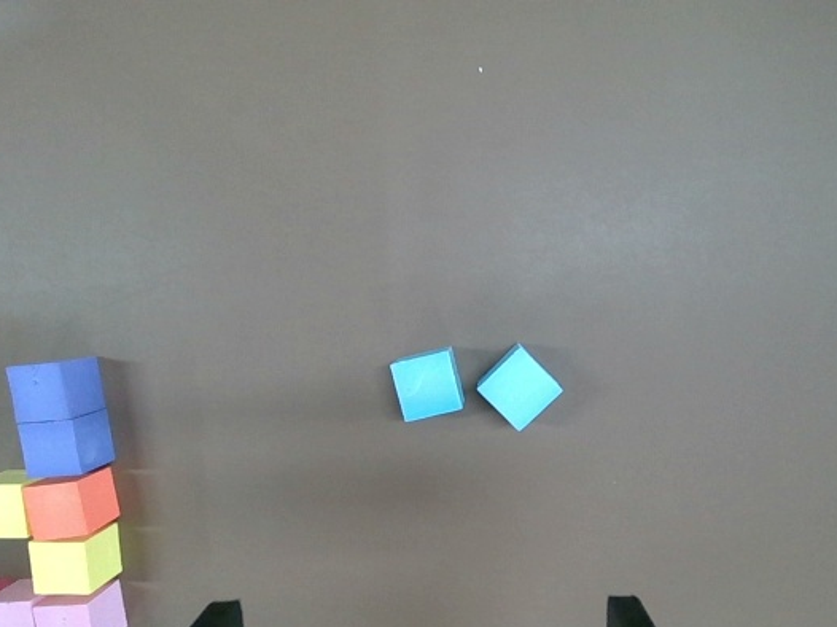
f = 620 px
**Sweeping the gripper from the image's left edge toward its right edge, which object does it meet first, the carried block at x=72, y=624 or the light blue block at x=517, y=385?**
the carried block

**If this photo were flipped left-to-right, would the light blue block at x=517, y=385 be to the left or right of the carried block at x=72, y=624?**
left

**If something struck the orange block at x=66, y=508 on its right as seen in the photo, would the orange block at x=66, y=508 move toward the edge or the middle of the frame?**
the edge

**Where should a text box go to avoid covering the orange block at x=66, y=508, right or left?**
right

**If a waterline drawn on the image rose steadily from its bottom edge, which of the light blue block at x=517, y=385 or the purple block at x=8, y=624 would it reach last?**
the light blue block

